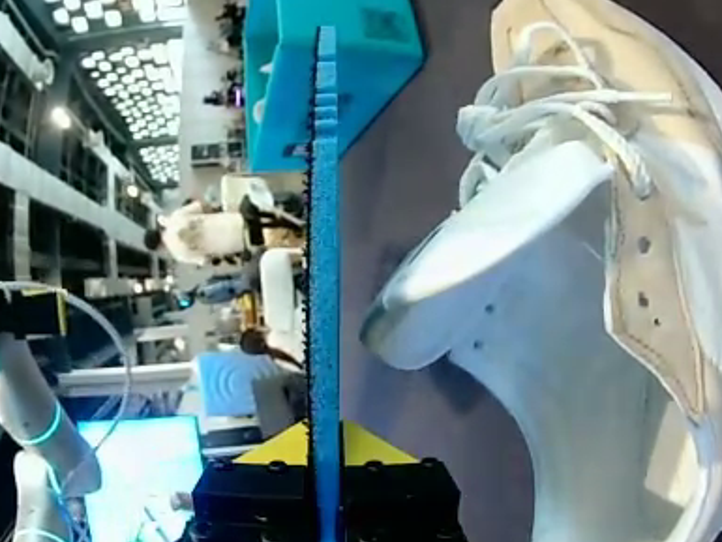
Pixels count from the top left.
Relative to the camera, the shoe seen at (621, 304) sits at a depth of 0.077 metres.
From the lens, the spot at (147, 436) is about 1.537 metres away.
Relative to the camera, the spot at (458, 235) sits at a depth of 0.077 metres.
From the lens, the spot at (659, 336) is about 0.074 metres away.
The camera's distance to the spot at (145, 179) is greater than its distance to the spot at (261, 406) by 4.662 metres.
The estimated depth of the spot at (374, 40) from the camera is 0.322 metres.
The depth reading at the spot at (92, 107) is 6.613 metres.
